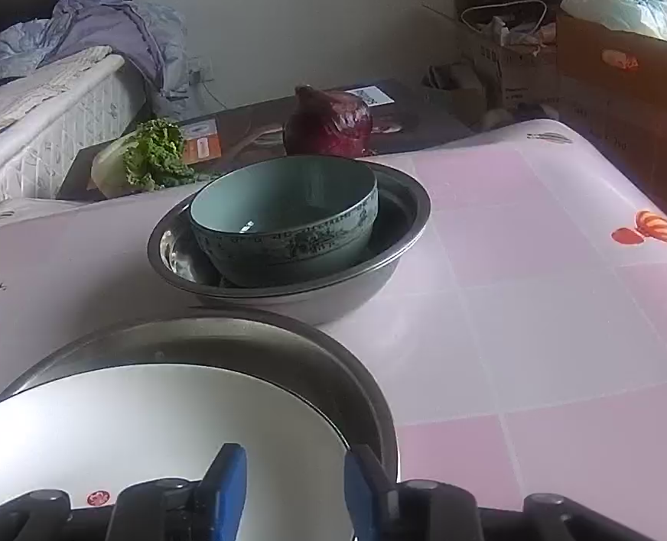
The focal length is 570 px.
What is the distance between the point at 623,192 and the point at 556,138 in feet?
0.433

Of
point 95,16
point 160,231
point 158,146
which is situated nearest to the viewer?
point 160,231

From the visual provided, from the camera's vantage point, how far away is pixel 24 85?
1.060m

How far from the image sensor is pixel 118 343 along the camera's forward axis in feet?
0.881

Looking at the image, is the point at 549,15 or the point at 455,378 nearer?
the point at 455,378

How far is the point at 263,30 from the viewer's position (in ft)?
5.705

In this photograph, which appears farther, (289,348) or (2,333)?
(2,333)

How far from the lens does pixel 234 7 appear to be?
168.9 cm

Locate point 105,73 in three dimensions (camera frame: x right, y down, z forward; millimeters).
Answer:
(-525, -475, 1217)

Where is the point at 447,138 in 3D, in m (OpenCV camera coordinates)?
(0.139, -0.162, 0.680)

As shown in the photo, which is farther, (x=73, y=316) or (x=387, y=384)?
(x=73, y=316)

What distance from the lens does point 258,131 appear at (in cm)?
78.8

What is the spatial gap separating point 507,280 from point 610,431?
0.126m

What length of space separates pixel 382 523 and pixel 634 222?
1.199 ft

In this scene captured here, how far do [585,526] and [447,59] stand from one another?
1933mm

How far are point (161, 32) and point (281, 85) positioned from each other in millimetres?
489

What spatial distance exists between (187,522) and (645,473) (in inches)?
8.11

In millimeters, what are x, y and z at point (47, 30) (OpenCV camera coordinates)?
(-786, -701, 1374)

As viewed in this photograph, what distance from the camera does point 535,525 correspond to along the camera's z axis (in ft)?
0.257

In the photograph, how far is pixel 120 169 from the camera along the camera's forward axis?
602 mm

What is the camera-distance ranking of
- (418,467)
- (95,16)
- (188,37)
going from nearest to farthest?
(418,467), (95,16), (188,37)

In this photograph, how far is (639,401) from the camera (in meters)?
0.242

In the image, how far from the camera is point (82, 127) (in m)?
1.150
